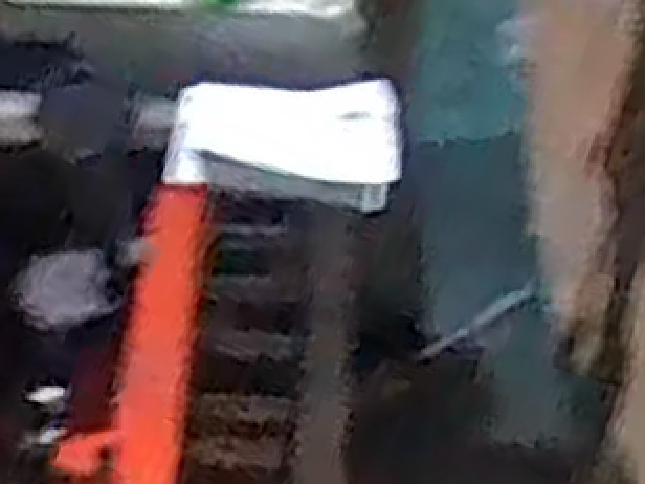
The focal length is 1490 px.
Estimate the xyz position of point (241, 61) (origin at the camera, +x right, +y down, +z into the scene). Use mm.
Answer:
(-51, -115, 948)

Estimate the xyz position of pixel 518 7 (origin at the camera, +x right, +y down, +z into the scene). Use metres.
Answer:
(0.217, -0.262, 1.680)

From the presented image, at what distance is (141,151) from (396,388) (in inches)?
30.50

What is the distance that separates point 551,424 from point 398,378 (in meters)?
0.174

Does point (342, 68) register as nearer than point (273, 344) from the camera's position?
Yes

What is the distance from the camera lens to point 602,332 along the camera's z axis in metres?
1.617

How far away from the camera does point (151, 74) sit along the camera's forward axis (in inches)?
37.27

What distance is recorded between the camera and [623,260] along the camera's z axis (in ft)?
5.034

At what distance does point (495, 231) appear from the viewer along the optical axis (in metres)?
1.998

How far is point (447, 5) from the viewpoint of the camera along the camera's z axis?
1716 mm

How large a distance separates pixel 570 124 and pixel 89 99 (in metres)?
0.905

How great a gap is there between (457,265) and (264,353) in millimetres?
725

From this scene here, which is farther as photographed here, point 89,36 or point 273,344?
point 273,344

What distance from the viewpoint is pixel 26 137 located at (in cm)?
94.0

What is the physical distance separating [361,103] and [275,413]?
1.359 feet

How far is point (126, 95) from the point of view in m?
0.948

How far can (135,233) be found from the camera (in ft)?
3.336

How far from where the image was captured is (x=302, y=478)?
49.27 inches

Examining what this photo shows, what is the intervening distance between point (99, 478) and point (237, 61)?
0.354 metres

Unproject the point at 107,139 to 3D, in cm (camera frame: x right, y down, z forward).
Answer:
(-13.9, -6.6, 95.9)
